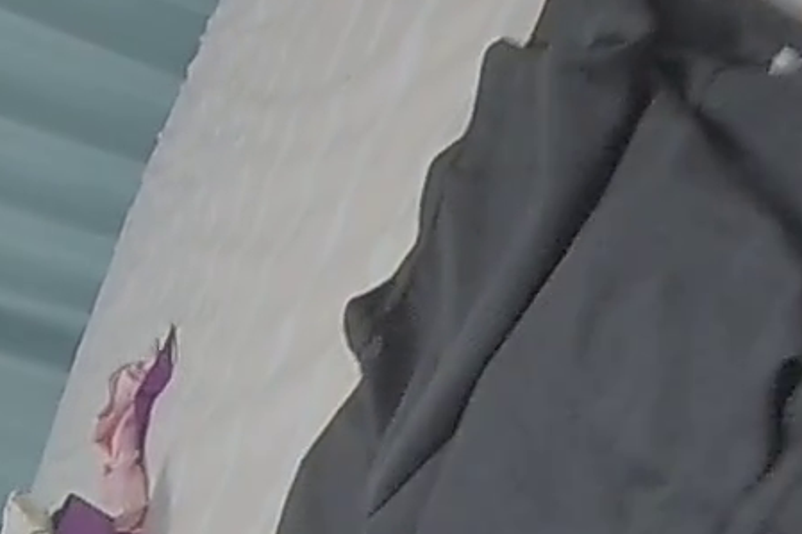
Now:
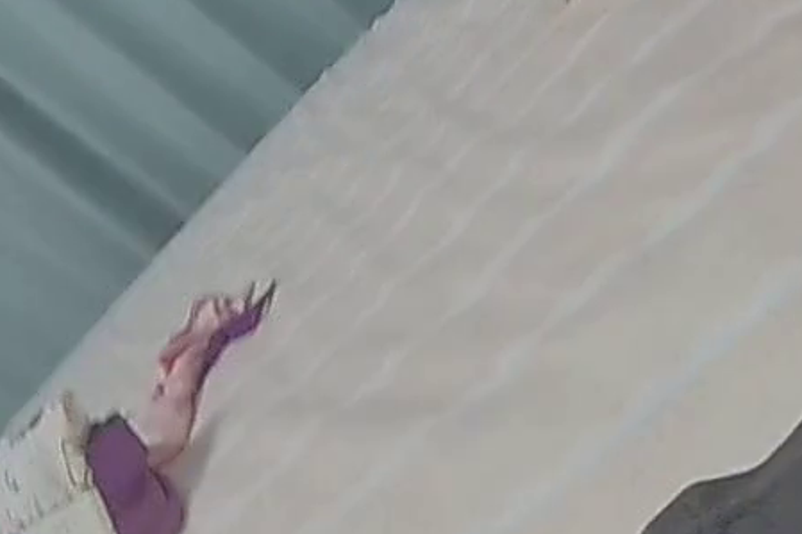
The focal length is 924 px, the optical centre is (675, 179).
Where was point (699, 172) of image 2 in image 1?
[478, 36]
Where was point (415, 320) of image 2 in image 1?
[295, 282]
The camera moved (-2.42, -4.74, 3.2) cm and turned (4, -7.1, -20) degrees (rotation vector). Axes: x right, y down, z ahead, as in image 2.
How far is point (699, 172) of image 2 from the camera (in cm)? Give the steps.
Match in image 1: (478, 36)
Lens distortion: small
Corrected for the turn = (478, 36) rotated by (-4, 7.1, 20) degrees = (642, 64)
Parallax in y = 64 - 172 = -108 px
Pixels from centre = 64 - 179 = -115 px
Depth = (focal length · move down - pixels from centre · move ahead) / parallax = (924 · (-4.74) - (-115) · 3.2) / (-108) = (-4379.76 - (-368)) / (-108) = -4011.76 / (-108) = 37.1 cm
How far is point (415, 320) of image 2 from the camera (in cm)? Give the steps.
Match in image 1: (295, 282)
Lens distortion: too large to triangulate
Depth ≈ 46.8 cm
